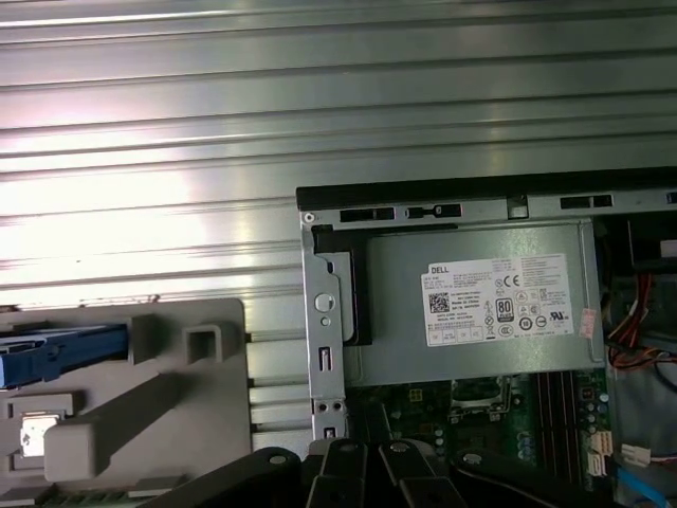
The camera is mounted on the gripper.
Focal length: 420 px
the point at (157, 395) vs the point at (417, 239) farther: the point at (157, 395)
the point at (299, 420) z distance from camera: 36.8 centimeters
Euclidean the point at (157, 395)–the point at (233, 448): 8.4 centimeters
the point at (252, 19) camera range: 38.6 centimeters
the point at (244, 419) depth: 36.1 centimeters
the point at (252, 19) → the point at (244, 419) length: 36.3 centimeters
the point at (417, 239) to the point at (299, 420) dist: 22.7 centimeters
